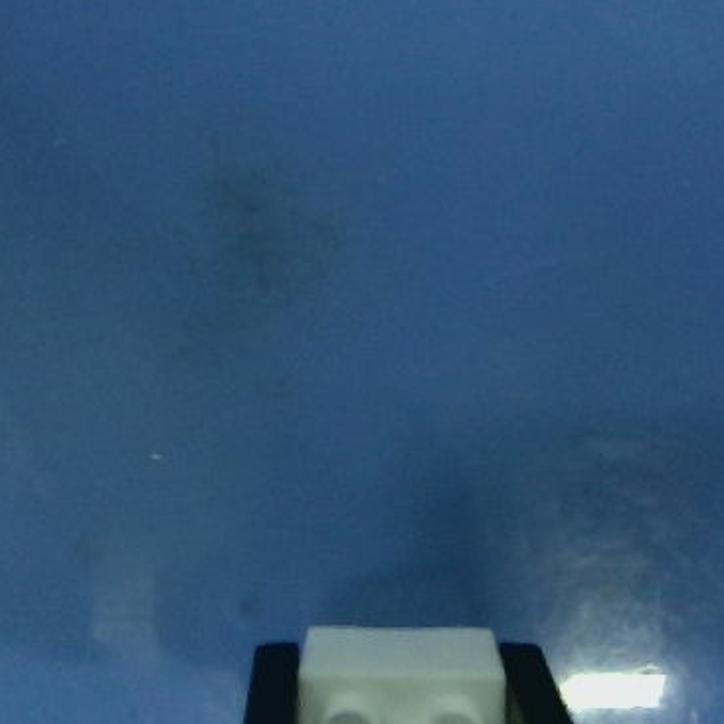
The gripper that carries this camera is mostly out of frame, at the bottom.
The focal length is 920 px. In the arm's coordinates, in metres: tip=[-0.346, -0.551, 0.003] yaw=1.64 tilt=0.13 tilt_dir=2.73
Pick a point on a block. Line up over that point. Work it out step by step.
Block: pixel (402, 705)
Spot straight below the gripper: (406, 690)
Offset right in the picture ≈ -0.002 m
Offset up in the picture ≈ 0.002 m
Picture right, in the arm's axes = (cos(yaw), sin(yaw)) = (cos(1.64), sin(1.64)) = (-0.069, 0.998)
Picture up, in the arm's axes = (-sin(yaw), cos(yaw)) = (-0.998, -0.069)
Move = offset right × picture right + offset up × picture up = -0.002 × (-0.069, 0.998) + 0.002 × (-0.998, -0.069) = (-0.002, -0.002) m
Goal = tip + move = (-0.346, -0.551) + (-0.002, -0.002) = (-0.348, -0.553) m
Length of the move = √((-0.002)² + (-0.002)²) = 0.003 m
Lined up before moving (within 0.02 m)? 0.003 < 0.02, so yes
